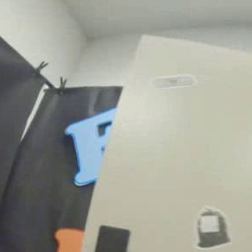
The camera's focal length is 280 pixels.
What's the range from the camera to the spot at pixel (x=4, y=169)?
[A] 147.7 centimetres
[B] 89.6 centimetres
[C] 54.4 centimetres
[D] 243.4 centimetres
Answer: [B] 89.6 centimetres
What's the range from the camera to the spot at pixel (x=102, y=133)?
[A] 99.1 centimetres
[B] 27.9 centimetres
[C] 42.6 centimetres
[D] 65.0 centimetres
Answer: [A] 99.1 centimetres
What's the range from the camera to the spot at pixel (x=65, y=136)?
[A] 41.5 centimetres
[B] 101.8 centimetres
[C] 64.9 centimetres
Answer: [B] 101.8 centimetres
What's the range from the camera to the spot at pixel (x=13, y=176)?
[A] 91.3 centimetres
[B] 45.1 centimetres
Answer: [A] 91.3 centimetres
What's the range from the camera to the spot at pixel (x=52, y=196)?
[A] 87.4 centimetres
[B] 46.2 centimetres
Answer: [A] 87.4 centimetres
